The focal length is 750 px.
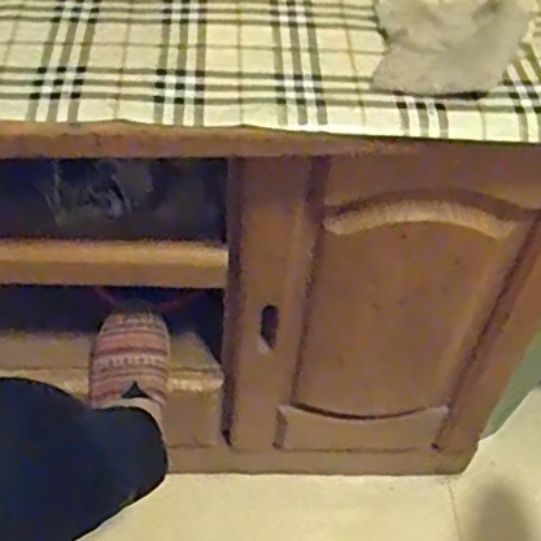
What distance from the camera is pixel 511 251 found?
2.558 ft

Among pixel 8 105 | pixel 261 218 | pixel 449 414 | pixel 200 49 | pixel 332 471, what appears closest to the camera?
pixel 8 105

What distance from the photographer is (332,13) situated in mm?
709

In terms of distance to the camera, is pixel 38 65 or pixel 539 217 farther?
pixel 539 217

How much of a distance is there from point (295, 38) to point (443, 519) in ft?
2.51

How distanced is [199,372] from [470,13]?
0.51 meters

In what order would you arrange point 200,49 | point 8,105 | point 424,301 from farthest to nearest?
1. point 424,301
2. point 200,49
3. point 8,105

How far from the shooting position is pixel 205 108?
0.60 m

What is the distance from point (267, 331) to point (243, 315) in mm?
36

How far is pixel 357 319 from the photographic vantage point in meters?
0.86

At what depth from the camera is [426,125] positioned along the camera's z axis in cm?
61.3

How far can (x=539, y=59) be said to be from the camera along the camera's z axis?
676 mm

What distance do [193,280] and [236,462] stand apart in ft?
1.28

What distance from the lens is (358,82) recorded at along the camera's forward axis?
63.6 centimetres

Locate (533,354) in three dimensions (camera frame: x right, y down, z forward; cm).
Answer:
(36.8, 11.8, 105.9)

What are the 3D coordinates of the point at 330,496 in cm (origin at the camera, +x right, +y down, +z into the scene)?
(9.1, 34.7, 114.9)

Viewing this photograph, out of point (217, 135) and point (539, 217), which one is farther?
point (539, 217)

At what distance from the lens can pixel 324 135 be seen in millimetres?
610

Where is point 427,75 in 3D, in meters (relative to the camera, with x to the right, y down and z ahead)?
(0.129, -0.160, 0.626)

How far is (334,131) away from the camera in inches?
23.96

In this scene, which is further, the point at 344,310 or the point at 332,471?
the point at 332,471

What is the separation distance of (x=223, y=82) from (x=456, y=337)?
1.430 feet
